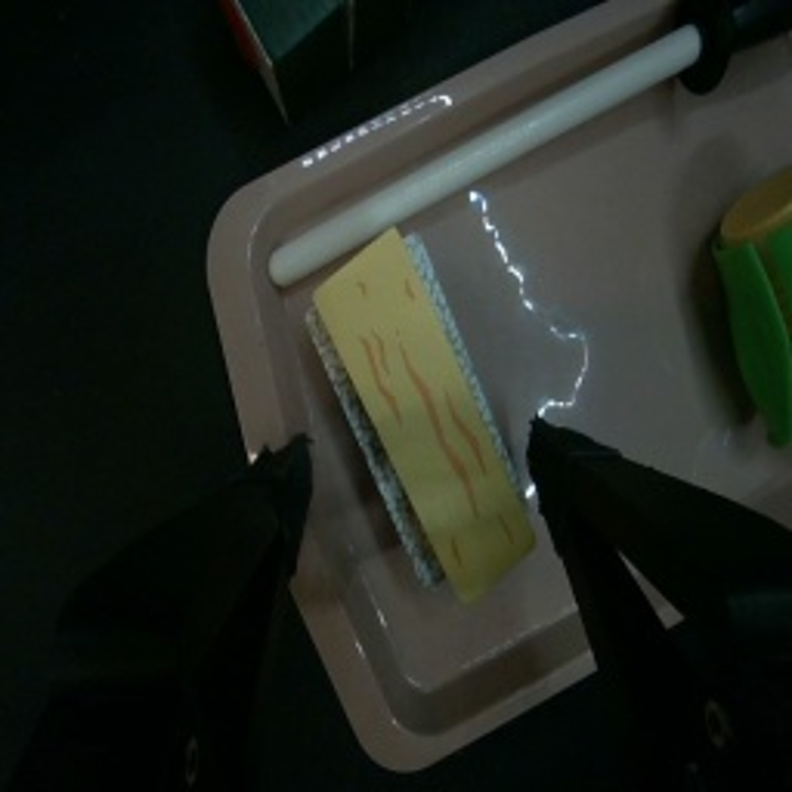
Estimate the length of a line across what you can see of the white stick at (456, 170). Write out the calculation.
Real size ≈ 13.9 cm
Opposite edges: (271, 272), (700, 37)
Size in the image = √((700 − 271)² + (272 − 37)²) = 489 px
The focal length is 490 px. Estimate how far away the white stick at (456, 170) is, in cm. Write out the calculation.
Distance from the camera = focal length × real size / size in the image = 490 × 13.9 / 489 = 13.9 cm
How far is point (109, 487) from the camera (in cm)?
14.6
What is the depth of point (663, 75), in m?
0.147
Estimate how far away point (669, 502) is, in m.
0.094
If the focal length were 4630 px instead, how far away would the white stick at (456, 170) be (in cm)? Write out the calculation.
Distance from the camera = focal length × real size / size in the image = 4630 × 13.9 / 489 = 131.6 cm
